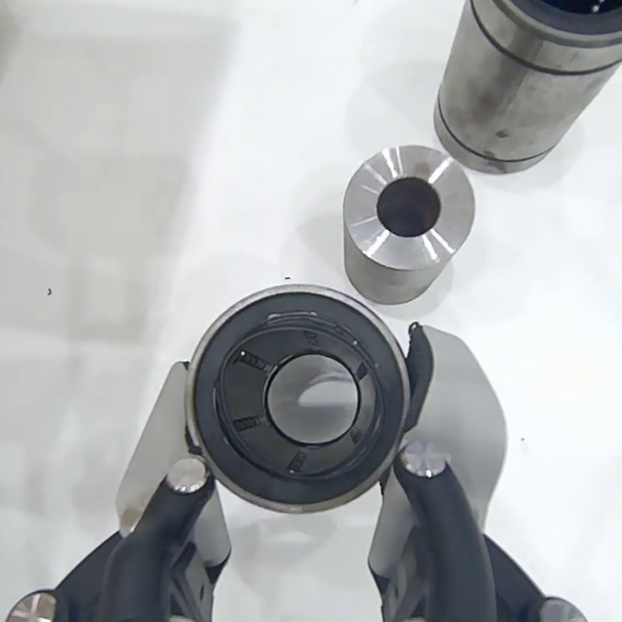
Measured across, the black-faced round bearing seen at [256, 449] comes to 5 cm.
